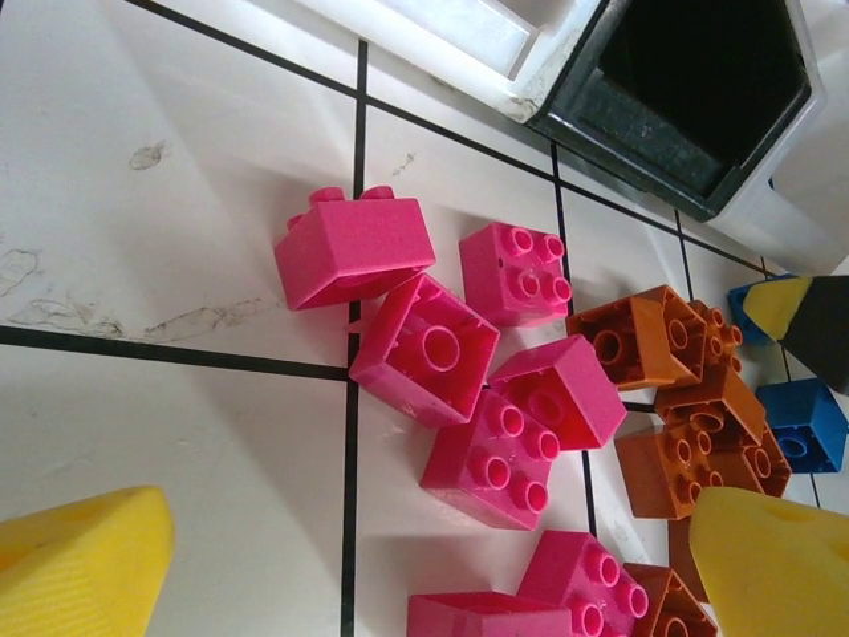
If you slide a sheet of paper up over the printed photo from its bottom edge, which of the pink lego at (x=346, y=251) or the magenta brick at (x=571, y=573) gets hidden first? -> The magenta brick.
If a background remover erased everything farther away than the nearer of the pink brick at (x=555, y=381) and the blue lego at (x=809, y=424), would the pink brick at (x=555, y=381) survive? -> Yes.
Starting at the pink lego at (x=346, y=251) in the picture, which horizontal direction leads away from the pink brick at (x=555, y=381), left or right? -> Left.
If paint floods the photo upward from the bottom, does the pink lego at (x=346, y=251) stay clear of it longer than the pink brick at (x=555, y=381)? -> Yes.
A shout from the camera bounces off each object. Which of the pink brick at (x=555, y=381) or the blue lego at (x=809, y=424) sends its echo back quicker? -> The pink brick.
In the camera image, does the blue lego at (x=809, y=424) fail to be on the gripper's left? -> Yes.
